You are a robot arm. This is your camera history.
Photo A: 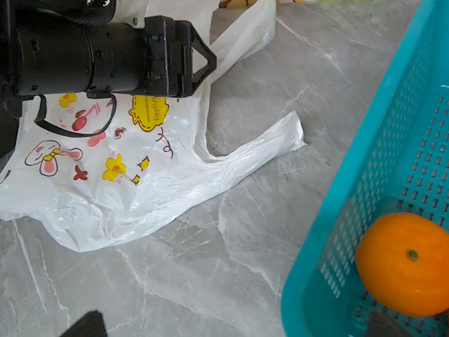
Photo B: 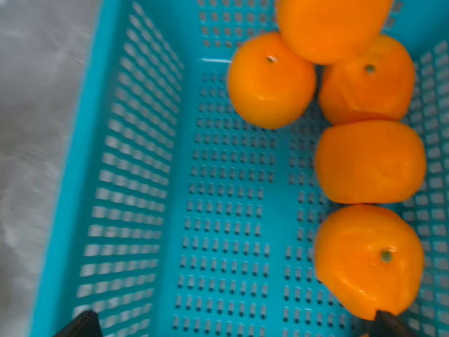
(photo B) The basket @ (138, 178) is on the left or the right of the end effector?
Left, judging by the image.
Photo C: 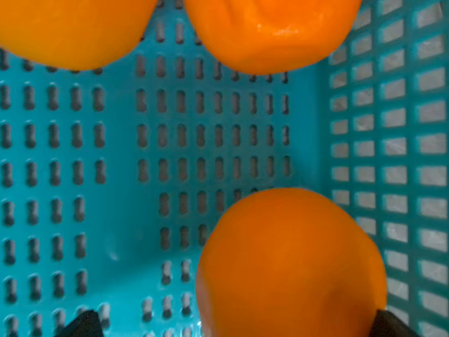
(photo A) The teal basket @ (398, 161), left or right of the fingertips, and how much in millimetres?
Probably 171mm to the right.
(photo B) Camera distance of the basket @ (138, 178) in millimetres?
It's 209mm away.
